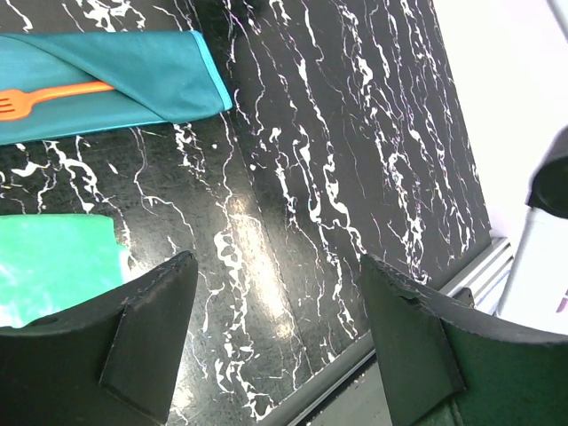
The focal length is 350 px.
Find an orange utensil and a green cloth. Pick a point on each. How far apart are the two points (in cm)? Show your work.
Orange utensil: at (16, 102), depth ~ 25.1 cm
Green cloth: at (162, 73), depth ~ 31.6 cm
Difference across the image ~ 9.7 cm
Depth difference = 31.6 - 25.1 = 6.5 cm
Total distance = sqrt(difference across the image**2 + depth difference**2) = sqrt(9.7**2 + 6.5**2) = 11.7 cm
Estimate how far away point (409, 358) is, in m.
0.098
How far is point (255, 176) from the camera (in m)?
0.387
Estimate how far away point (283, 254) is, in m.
0.401
